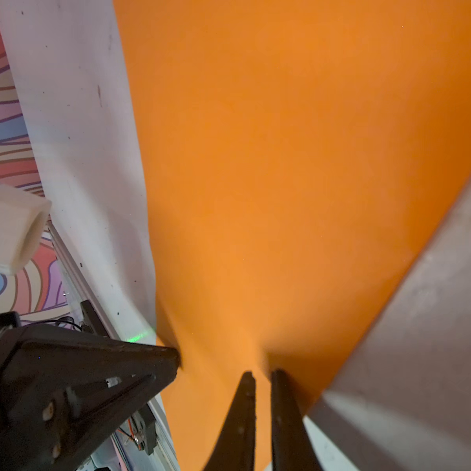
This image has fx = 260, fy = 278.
To point right at the orange sheet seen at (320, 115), I need to shift 1.1 centimeters to the right and 8.4 centimeters up.
